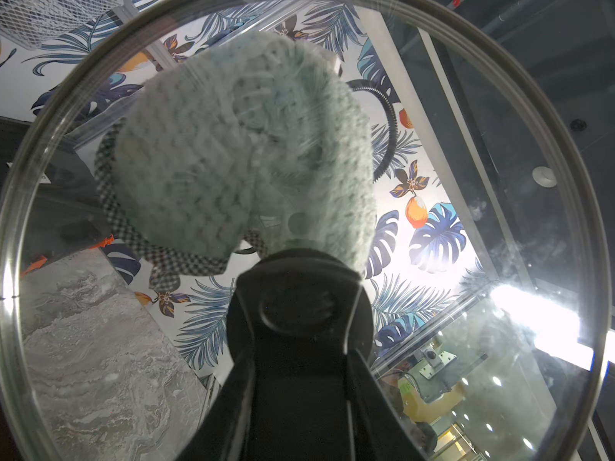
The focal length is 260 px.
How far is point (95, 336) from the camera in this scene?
1.703 ft

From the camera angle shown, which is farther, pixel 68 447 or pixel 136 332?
pixel 136 332

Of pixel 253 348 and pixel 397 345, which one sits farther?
pixel 397 345

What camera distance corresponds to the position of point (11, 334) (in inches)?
5.31

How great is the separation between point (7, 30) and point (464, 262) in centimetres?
104.8

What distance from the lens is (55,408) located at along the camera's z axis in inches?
15.65

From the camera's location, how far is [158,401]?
22.87 inches

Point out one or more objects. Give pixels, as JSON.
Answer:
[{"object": "glass", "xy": [100, 319]}, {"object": "cloth", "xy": [244, 160]}]

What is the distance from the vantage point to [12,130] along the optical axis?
0.485m

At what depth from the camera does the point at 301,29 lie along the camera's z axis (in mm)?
709

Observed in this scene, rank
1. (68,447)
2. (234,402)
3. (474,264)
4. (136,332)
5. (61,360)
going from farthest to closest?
1. (474,264)
2. (136,332)
3. (61,360)
4. (68,447)
5. (234,402)

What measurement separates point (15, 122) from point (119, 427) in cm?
59.5

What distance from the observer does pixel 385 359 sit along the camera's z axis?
0.861m

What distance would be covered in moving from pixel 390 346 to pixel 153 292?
2.480ft

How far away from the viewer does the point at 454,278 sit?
2.820 feet

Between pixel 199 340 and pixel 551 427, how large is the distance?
2.777 ft

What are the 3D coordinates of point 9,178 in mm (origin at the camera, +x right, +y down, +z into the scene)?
(-143, -23, 119)

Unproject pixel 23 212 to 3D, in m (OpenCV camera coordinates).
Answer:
(-0.145, -0.009, 0.128)
